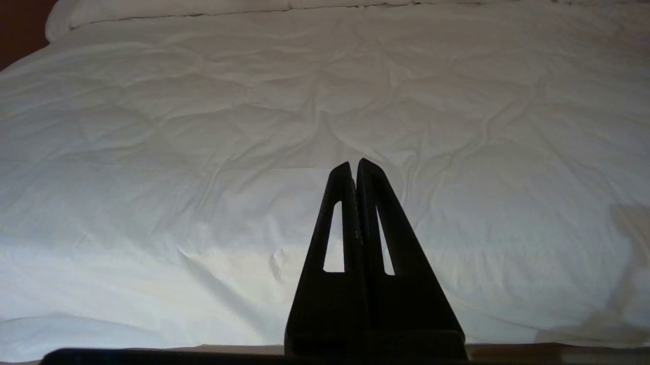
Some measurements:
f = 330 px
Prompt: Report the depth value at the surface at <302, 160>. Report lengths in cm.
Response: About 51.2 centimetres

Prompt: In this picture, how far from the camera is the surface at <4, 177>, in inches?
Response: About 20.1 inches

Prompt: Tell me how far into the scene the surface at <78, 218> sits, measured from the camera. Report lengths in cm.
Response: About 46.3 centimetres

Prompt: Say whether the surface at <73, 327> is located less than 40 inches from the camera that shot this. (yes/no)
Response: Yes

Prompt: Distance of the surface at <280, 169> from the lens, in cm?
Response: About 49.8 centimetres

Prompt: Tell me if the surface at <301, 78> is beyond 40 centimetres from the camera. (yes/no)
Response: Yes

